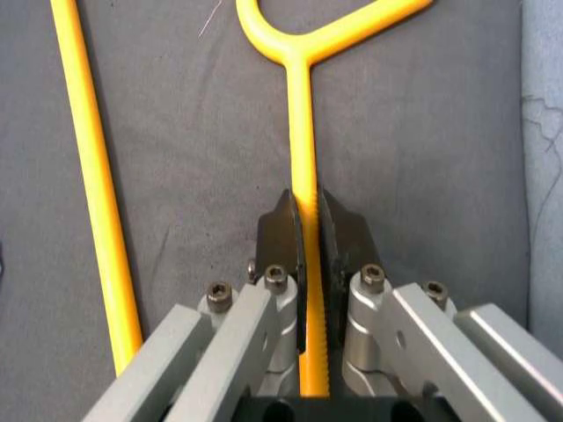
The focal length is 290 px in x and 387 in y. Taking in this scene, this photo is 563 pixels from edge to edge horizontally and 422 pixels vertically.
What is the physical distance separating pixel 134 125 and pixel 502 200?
0.19 meters

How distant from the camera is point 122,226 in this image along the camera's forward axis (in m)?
0.15

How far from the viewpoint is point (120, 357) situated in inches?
5.36

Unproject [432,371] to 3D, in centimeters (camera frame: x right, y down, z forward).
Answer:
(3.4, 2.7, 6.3)

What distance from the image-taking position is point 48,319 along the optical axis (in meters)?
0.15

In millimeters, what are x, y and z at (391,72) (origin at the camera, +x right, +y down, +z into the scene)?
(59, -56, 150)

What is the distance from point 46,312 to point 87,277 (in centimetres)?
2.6

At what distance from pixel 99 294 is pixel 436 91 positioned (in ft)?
0.64

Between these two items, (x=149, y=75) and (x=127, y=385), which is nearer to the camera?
(x=127, y=385)

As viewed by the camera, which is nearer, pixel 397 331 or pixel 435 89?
pixel 397 331

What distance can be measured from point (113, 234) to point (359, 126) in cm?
13.3

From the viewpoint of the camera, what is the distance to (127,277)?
0.14m

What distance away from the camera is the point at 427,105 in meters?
0.15

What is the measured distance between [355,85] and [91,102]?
14.1 cm

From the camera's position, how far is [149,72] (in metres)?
0.16

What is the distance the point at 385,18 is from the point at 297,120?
62 millimetres

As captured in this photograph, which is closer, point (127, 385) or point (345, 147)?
point (127, 385)

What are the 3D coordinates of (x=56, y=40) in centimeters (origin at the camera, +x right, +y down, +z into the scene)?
(-12.6, -7.3, 16.0)

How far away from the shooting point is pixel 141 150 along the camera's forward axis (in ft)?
0.50

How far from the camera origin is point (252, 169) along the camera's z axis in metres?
0.15

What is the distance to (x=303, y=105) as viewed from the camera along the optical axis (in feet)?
0.46
